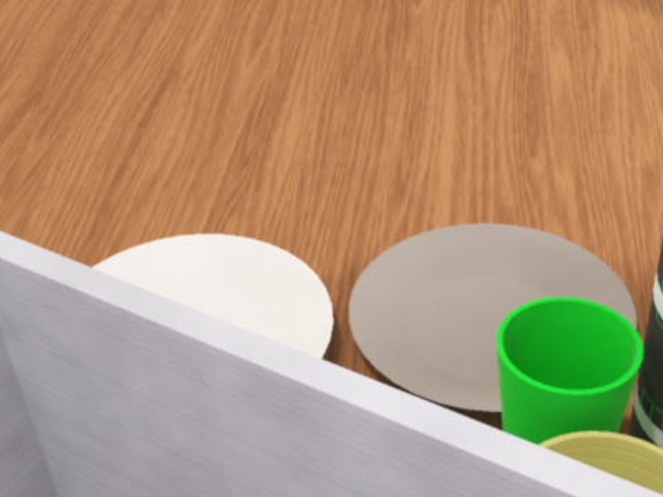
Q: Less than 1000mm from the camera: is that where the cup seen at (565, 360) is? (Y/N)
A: Y
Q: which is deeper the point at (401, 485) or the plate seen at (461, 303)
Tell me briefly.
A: The plate seen at (461, 303).
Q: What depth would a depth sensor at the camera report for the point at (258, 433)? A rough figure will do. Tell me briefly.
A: Approximately 403mm.
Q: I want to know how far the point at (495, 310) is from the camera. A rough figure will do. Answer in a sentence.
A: The camera is 716mm from the point at (495, 310).
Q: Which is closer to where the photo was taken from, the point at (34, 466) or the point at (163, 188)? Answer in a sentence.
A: The point at (34, 466) is nearer the lens.
